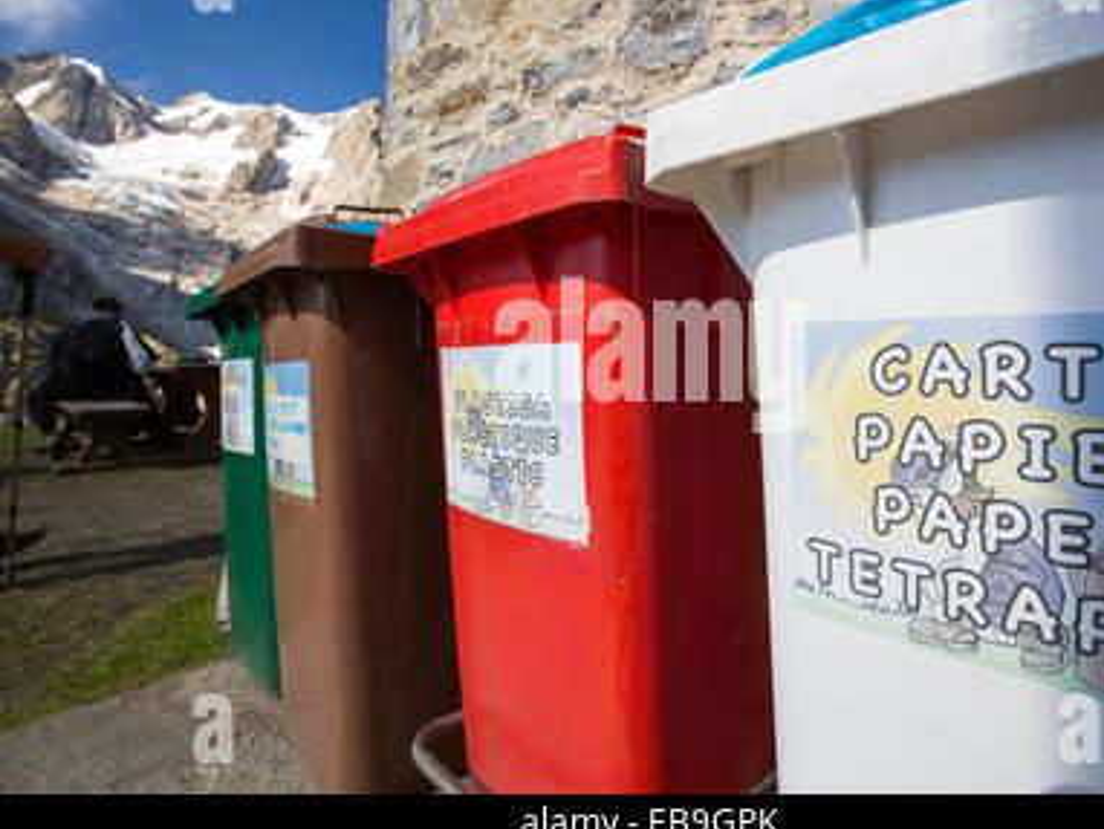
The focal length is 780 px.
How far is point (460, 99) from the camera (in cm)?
252.1
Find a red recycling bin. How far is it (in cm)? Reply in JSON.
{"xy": [596, 480], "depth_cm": 102.3}
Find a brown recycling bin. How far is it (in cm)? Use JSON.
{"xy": [351, 506], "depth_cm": 141.6}
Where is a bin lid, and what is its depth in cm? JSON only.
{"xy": [533, 194], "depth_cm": 103.1}
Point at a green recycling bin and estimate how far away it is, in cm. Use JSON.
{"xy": [247, 486], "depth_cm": 183.2}
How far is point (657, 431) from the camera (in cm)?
102.8
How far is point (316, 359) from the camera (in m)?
1.411
